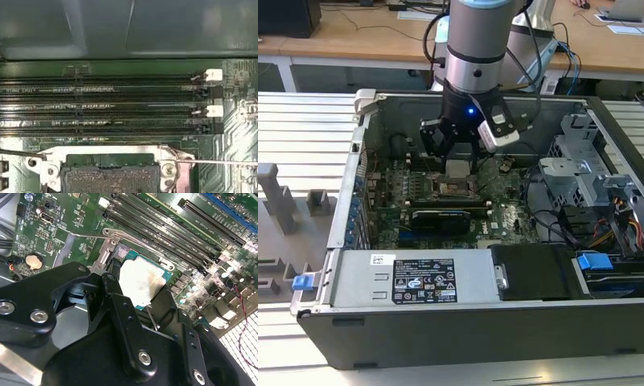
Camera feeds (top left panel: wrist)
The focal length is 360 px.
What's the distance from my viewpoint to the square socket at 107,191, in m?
about 0.210 m
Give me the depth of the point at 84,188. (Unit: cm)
about 21.0 cm
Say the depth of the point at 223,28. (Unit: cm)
about 17.9 cm
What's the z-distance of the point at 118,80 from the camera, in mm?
about 222 mm
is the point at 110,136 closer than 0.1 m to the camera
nope
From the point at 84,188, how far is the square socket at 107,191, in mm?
about 14 mm
